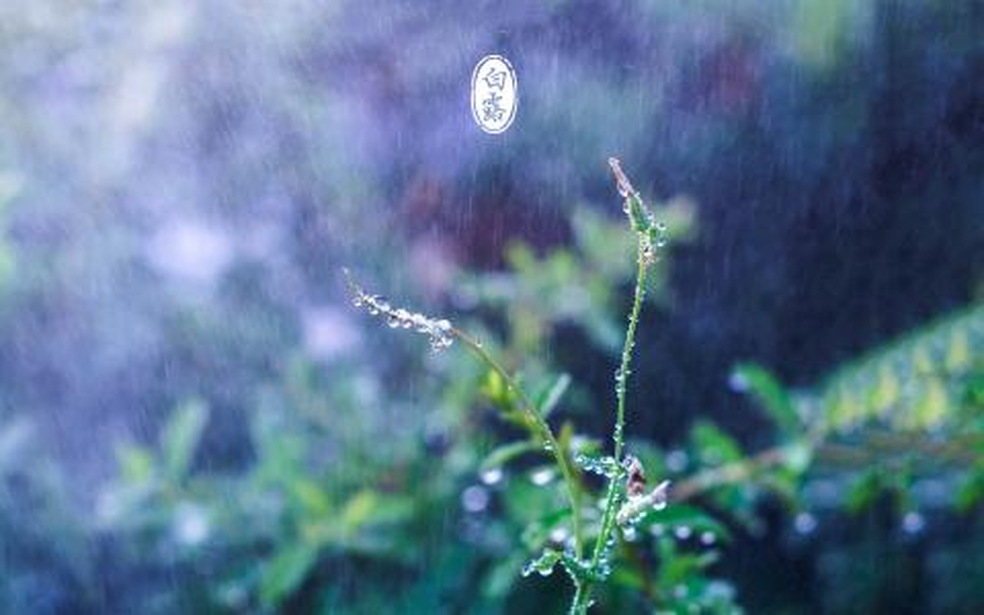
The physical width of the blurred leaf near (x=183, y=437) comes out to one centimetre.
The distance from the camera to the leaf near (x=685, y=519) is thirty-four centimetres.
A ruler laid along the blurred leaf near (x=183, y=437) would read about two centimetres.
